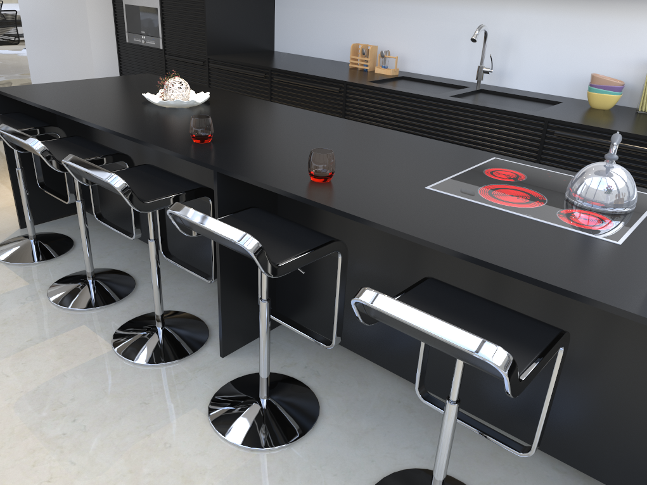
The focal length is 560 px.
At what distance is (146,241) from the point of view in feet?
10.4

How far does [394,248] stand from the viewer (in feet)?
6.71

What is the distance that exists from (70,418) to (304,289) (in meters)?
1.02

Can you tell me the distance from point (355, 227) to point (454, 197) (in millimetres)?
416

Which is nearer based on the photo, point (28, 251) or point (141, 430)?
point (141, 430)

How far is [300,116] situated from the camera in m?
2.88

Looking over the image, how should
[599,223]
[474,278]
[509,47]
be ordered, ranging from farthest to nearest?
[509,47], [474,278], [599,223]

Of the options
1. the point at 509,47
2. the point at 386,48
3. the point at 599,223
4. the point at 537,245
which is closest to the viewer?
the point at 537,245

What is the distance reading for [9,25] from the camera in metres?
8.11

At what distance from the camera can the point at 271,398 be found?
82.8 inches

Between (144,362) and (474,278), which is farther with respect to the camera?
(144,362)

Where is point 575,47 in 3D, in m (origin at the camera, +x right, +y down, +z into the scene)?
(1.66, -1.28, 3.70)

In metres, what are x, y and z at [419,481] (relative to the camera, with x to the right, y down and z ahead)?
(0.31, 0.78, 1.82)

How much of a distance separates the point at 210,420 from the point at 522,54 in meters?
3.26

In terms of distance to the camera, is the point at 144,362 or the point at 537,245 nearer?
the point at 537,245

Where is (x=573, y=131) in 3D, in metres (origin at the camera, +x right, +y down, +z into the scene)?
(1.38, -0.61, 3.09)

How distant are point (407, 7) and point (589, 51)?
4.70 ft

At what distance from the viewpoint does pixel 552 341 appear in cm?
134

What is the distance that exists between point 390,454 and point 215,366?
0.82m

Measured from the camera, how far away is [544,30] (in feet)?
12.4

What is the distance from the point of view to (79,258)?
10.4 feet

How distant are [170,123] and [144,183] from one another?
521mm

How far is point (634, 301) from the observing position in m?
1.30
